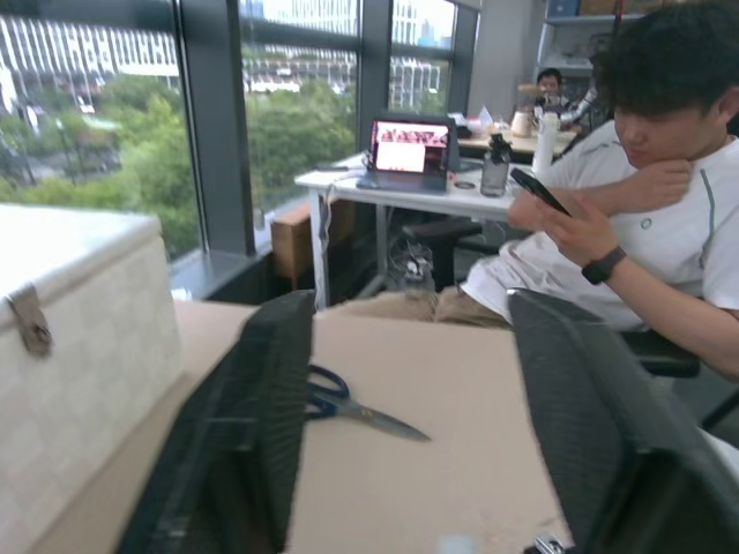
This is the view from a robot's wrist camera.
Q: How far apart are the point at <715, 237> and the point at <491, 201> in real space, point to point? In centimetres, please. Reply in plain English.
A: Straight-line distance, the point at <715, 237> to the point at <491, 201>: 68.1cm.
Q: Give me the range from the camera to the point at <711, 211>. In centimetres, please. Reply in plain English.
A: The picture puts the point at <711, 211> at a depth of 77.5cm.
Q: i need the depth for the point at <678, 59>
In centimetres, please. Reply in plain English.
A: The range from the camera to the point at <678, 59> is 70.4cm.
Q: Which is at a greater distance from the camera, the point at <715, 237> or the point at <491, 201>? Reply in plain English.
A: When the point at <715, 237> and the point at <491, 201> are compared by camera distance, the farther is the point at <491, 201>.
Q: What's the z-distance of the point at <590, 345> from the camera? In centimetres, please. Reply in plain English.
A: The point at <590, 345> lies at roughly 7.2cm from the camera.
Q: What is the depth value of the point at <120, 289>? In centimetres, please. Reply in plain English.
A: The distance from the camera to the point at <120, 289> is 38.6cm.
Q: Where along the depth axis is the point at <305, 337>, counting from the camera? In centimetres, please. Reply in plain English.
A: From the look of it, the point at <305, 337> is 9.5cm from the camera.
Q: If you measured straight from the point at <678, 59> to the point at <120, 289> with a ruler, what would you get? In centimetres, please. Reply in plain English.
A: Taking depth into account, the point at <678, 59> and the point at <120, 289> are 83.0cm apart.
